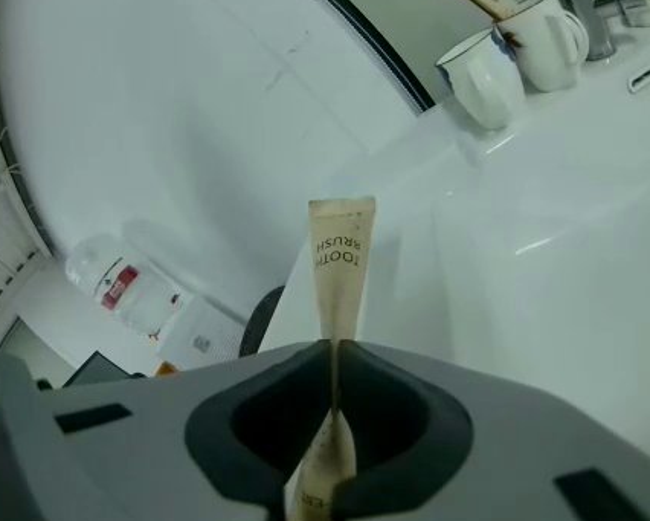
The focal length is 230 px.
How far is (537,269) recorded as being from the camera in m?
0.178

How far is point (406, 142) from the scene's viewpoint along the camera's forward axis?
0.919 ft

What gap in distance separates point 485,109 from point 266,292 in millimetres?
759

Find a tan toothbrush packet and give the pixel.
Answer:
[342, 263]

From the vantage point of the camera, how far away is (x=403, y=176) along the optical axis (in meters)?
0.292

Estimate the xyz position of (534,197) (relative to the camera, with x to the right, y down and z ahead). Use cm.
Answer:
(21.8, -5.8, 17.9)

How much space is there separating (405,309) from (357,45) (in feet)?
1.038

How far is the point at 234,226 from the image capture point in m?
0.564

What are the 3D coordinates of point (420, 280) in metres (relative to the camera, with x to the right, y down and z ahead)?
(0.080, 0.018, 0.187)

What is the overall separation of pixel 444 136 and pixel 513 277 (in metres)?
0.191

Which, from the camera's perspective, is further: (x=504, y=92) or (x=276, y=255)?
(x=276, y=255)

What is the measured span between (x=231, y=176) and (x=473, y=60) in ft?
1.483

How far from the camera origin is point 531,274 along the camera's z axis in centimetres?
17.9

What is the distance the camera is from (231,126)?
355mm

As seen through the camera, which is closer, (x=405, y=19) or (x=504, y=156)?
(x=504, y=156)

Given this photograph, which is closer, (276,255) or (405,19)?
(405,19)

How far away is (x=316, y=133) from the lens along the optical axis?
12.93 inches

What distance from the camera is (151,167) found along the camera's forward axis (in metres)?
0.491
